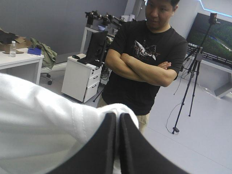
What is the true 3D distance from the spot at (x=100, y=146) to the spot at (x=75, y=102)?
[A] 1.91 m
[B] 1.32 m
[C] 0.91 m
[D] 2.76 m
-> D
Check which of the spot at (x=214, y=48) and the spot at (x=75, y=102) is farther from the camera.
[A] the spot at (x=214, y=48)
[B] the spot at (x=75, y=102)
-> A
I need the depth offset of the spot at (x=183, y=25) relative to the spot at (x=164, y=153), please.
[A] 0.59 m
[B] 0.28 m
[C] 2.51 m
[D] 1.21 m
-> C
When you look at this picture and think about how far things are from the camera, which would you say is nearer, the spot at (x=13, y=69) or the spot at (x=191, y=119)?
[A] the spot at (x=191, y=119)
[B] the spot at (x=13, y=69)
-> B
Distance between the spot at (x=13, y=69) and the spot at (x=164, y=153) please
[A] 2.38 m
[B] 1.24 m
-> A
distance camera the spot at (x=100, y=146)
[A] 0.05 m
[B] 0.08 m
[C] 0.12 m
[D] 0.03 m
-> B
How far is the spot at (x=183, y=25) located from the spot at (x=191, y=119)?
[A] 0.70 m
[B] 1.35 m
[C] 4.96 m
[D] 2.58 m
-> D
